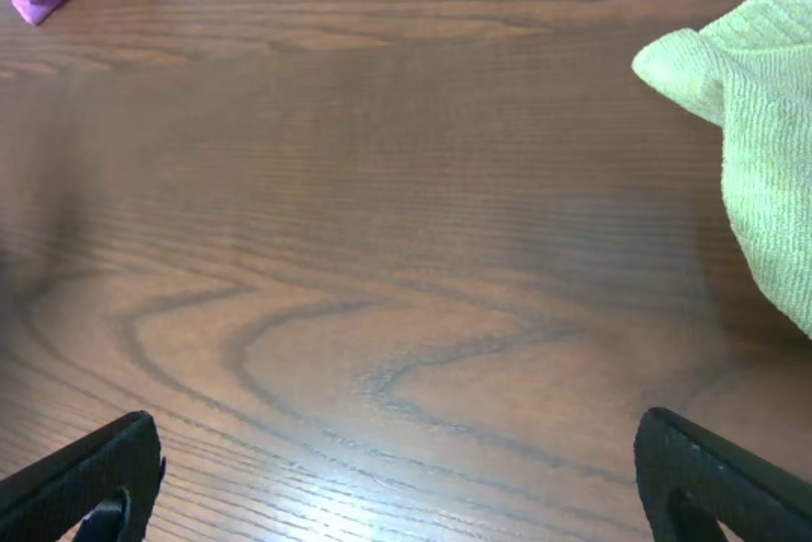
With depth held fixed, what translation aligns the gripper with the lime-green cloth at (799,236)?
Right: 15.3 cm, up: 0.6 cm.
How far in front of the end effector tip, along its axis, is the lime-green cloth?
About 10.0 cm.
